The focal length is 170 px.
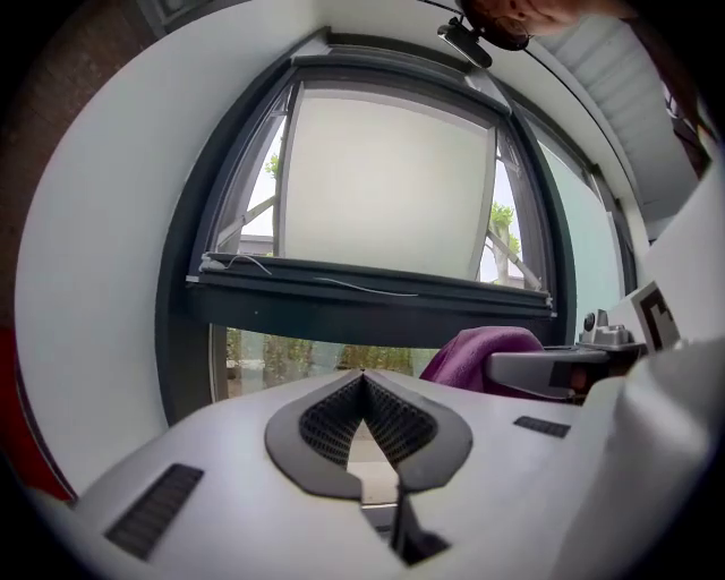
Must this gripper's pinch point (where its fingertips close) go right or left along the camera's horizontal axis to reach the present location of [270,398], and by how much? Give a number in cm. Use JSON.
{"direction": "left", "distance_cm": 4.9}

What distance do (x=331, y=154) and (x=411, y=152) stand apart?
11.08 inches

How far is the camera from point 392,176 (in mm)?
522

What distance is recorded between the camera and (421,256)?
0.596 m

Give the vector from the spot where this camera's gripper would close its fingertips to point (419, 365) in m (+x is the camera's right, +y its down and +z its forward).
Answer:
(0.126, 0.129, 0.265)

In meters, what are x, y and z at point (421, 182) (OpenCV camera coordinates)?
(0.208, -0.374, 0.532)

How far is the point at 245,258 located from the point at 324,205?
15.00 inches

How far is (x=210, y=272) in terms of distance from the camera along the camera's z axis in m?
0.227

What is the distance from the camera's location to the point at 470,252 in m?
0.602

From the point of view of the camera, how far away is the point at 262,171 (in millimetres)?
396

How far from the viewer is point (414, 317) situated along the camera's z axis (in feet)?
0.903

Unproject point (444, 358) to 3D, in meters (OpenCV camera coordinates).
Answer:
(0.076, 0.065, 0.144)

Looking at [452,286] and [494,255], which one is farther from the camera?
[494,255]

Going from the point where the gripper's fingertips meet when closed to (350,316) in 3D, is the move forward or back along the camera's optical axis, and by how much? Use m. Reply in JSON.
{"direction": "forward", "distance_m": 0.155}

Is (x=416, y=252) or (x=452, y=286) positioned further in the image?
(x=416, y=252)

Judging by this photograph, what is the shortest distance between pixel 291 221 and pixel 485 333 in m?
0.609

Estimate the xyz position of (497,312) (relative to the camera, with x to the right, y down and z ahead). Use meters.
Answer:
(0.255, 0.045, 0.274)

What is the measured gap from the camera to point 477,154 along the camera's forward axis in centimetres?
50.2

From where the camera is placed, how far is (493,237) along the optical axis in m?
0.545

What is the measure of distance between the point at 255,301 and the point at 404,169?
60.4 centimetres

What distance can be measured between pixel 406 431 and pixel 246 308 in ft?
0.926

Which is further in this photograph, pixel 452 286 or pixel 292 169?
pixel 292 169

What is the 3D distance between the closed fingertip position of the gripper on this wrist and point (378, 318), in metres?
0.160

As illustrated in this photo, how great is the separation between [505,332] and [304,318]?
255 mm

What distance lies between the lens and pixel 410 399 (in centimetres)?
6.4
